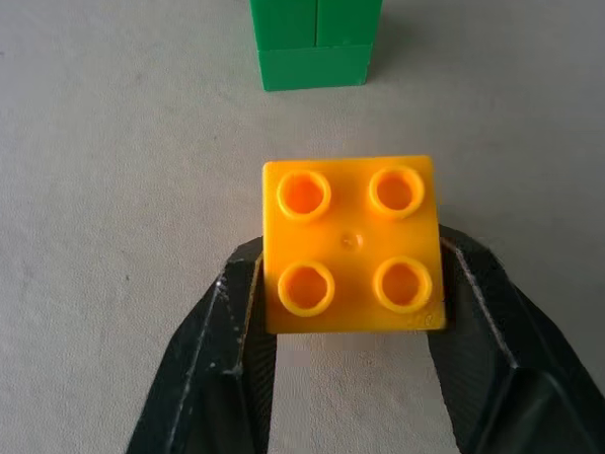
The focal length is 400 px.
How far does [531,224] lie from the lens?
9.5cm

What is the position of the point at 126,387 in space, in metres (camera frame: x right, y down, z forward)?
(-0.042, 0.038, 0.095)

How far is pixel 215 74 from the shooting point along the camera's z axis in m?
0.119

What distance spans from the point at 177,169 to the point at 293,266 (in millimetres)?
52

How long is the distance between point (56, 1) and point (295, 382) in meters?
0.136

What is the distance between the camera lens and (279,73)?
11.3 cm

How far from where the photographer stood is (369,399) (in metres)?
0.082

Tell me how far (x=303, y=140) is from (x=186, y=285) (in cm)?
4.8

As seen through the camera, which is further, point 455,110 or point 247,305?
point 455,110

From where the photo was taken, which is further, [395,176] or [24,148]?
[24,148]

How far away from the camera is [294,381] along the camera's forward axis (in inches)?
3.22

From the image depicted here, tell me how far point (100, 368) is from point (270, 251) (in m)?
0.055

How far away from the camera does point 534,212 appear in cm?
9.8

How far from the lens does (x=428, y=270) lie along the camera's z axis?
7.5 centimetres

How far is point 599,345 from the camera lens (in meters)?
0.087

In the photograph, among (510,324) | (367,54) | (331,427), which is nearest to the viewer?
(510,324)

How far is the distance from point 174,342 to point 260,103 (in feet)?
0.237

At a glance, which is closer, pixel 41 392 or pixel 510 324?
pixel 510 324

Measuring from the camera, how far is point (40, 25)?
4.86 inches

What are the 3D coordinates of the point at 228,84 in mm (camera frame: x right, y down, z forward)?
(-22, -42, 118)

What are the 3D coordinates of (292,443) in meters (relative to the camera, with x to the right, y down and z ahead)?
(-0.002, 0.046, 0.085)

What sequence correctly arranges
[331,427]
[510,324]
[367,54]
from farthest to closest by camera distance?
[367,54], [331,427], [510,324]

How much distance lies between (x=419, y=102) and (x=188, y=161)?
2.66 inches
